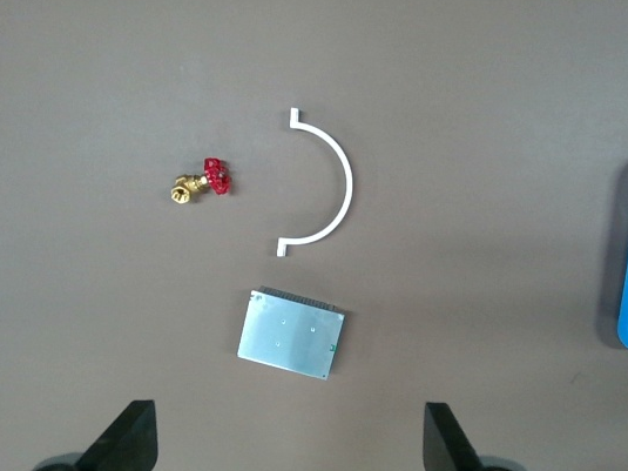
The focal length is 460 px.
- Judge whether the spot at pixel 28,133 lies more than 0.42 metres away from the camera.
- Yep
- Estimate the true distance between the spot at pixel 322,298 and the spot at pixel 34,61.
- 0.519 metres
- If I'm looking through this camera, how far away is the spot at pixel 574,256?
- 0.617 metres
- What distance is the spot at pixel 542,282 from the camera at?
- 0.624 metres
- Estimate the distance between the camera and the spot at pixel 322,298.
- 0.650 metres
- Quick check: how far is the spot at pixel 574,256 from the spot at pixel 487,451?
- 0.312 metres
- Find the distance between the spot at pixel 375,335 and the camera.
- 0.650 metres
